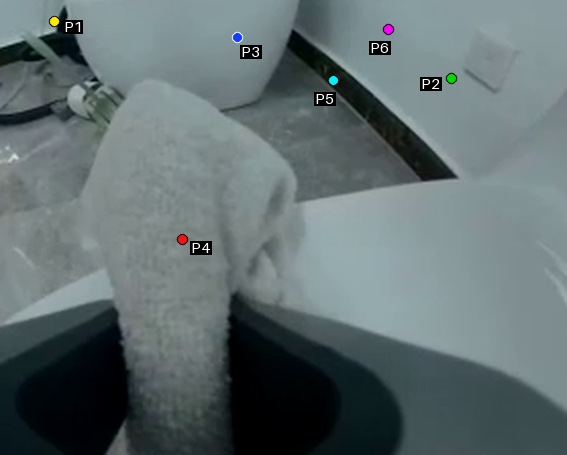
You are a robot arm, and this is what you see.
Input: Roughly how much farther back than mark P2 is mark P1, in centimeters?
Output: By about 27.6 cm.
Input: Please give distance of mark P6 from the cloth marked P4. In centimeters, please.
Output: Straight line: 86.3 cm.
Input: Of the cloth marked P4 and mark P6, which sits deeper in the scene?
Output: I think mark P6.
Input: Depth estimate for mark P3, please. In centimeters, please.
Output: 65.4 cm from the camera.
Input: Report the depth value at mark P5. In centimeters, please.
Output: I'd say 98.6 cm.
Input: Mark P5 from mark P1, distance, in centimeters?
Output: Close to 126.2 cm.
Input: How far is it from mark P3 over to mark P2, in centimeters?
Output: That's roughly 50.5 cm.
